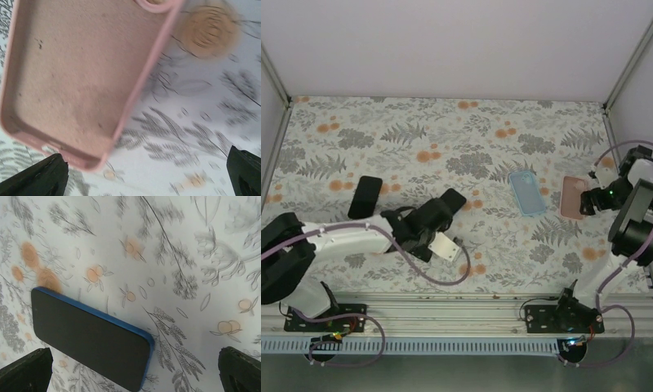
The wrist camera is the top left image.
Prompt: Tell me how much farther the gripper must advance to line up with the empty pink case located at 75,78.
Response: 3.4 cm.

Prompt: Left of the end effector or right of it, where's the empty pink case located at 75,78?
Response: Left.

